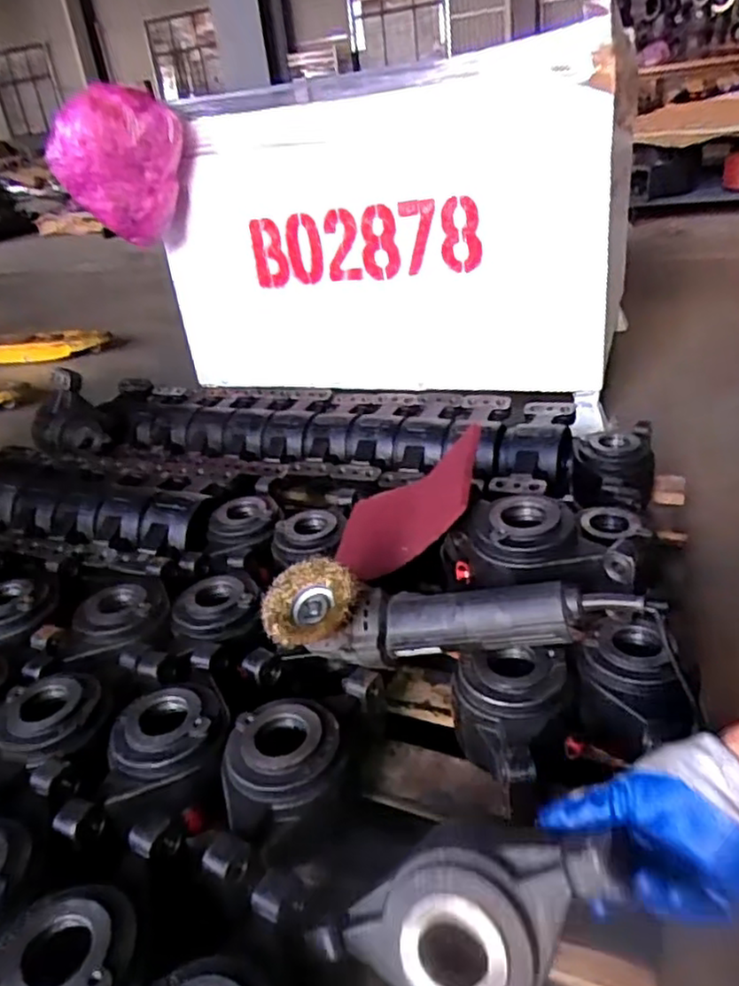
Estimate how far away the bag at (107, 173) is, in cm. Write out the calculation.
Opposite edges: (124, 86), (124, 240)
Physical size across the line of sight ≈ 31.3 cm
Size in pixels = 240 − 86 = 154 px
Focal length ≈ 690 px
Depth = focal length × physical size / size in pixels = 690 × 31.3 / 154 = 140.2 cm
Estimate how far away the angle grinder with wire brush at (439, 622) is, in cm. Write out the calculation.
Opposite edges: (281, 574), (658, 614)
Physical size across the line of sight ≈ 36.0 cm
Size in pixels = √((658 − 281)² + (614 − 574)²) = 379 px
Depth = focal length × physical size / size in pixels = 690 × 36.0 / 379 = 65.5 cm
